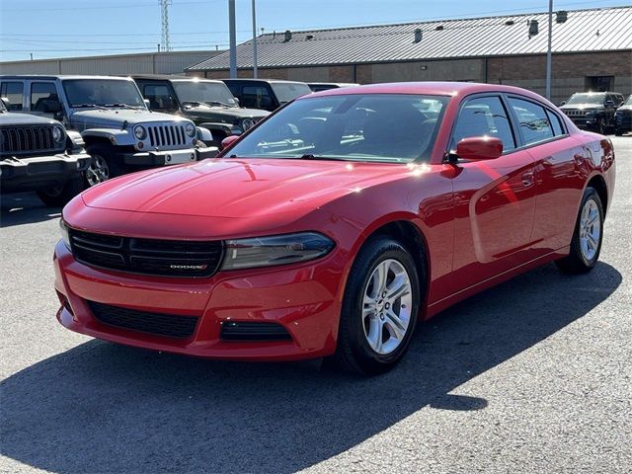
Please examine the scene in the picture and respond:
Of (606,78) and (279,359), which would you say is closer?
(279,359)

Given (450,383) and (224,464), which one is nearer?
(224,464)

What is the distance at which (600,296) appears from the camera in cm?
579

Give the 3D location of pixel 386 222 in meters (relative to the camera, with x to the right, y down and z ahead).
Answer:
(0.37, -0.07, 4.11)

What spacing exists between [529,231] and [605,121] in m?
27.0

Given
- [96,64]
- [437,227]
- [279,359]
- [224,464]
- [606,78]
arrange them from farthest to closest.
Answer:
[96,64] → [606,78] → [437,227] → [279,359] → [224,464]

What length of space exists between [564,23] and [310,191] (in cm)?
4830

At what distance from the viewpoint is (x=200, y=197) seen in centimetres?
405

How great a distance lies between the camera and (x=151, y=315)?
382cm

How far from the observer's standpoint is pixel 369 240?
13.3 ft

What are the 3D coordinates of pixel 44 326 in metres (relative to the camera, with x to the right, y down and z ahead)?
(-1.76, 0.58, 5.10)

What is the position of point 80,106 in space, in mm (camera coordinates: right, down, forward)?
(-3774, -2097, 12594)

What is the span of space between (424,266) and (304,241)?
103cm

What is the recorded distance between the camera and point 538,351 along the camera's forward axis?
15.0 feet

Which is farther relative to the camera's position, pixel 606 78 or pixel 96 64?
pixel 96 64

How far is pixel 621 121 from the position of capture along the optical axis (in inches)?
1157

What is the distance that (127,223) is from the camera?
12.8 ft

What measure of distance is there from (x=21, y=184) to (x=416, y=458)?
8.12 metres

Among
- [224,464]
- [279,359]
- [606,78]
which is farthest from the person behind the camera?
[606,78]

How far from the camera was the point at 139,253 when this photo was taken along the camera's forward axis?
380 cm

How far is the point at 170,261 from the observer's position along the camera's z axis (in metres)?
3.74

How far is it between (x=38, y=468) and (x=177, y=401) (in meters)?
0.80

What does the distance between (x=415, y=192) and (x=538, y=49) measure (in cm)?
4402
